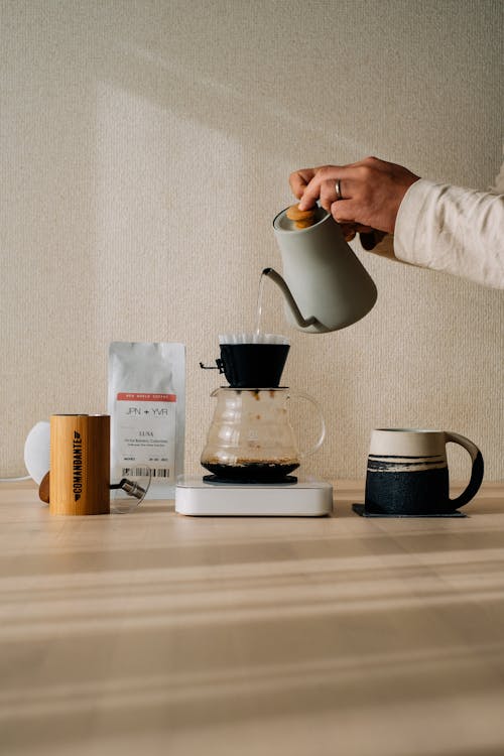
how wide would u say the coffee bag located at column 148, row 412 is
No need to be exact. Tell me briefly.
Looks like 8 centimeters.
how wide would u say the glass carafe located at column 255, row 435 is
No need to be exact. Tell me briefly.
Looks like 14 centimeters.
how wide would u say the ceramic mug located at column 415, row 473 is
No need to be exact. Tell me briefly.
Looks like 12 centimeters.
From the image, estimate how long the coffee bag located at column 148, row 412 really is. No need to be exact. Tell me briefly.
About 17 centimeters.
